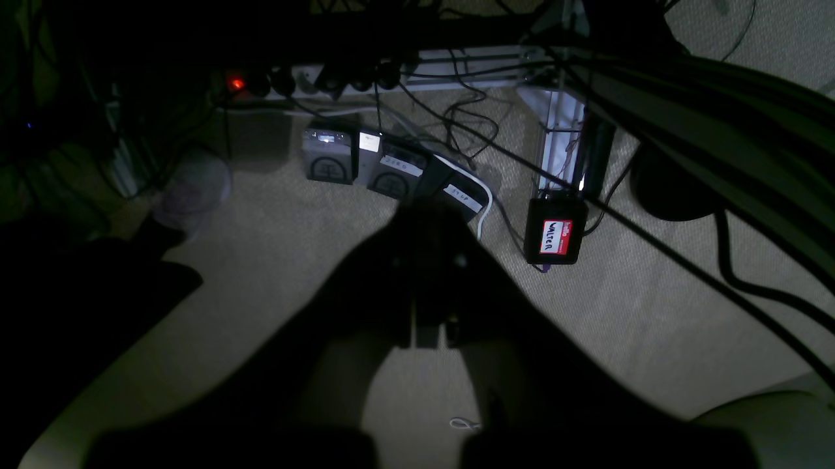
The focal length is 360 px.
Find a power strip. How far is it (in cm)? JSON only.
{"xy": [306, 79], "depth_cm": 53.1}
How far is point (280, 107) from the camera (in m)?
0.630
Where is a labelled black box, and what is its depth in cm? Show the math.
Position in the image: (556, 231)
Opposite edges: (554, 264), (557, 195)
Span in pixels = √((557 - 554)² + (264 - 195)²) = 69 px
Actual span ≈ 13.6 cm
Distance from the camera = focal length × actual span / span in pixels = 360 × 13.6 / 69 = 71.0 cm
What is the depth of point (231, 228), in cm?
80.7
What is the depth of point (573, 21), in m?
0.503
